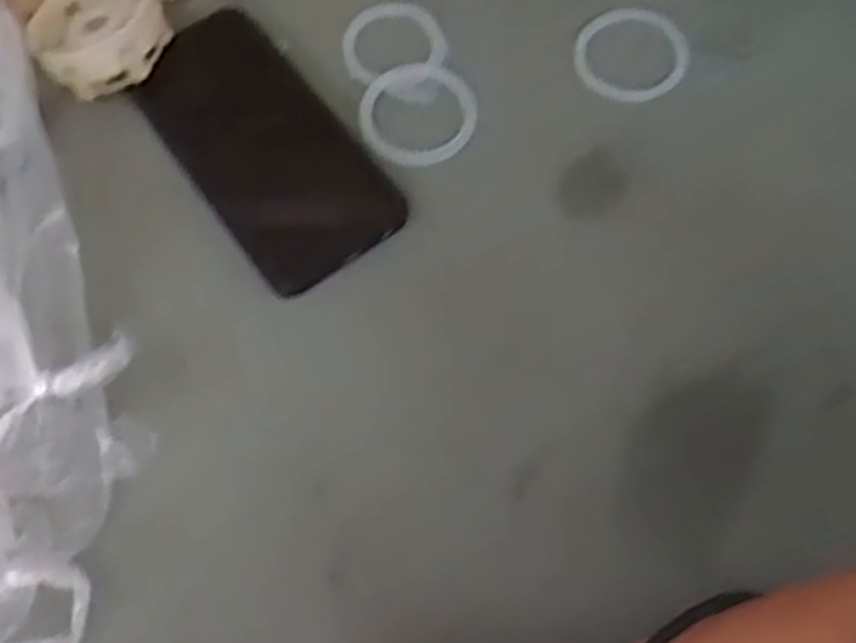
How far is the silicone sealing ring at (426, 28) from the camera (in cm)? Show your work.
Edges: (342, 52), (448, 52)
Actual size across the view ≈ 5.6 cm
Size in the image = 448 − 342 = 106 px
Focal length ≈ 970 px
Distance from the camera = focal length × actual size / size in the image = 970 × 5.6 / 106 = 51.2 cm
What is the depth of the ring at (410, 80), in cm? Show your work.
Edges: (358, 115), (478, 115)
Actual size across the view ≈ 6.1 cm
Size in the image = 478 − 358 = 120 px
Distance from the camera = focal length × actual size / size in the image = 970 × 6.1 / 120 = 49.3 cm
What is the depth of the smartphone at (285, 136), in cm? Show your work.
Edges: (178, 32), (351, 262)
Actual size across the view ≈ 14.5 cm
Size in the image = √((351 − 178)² + (262 − 32)²) = 288 px
Distance from the camera = focal length × actual size / size in the image = 970 × 14.5 / 288 = 48.8 cm
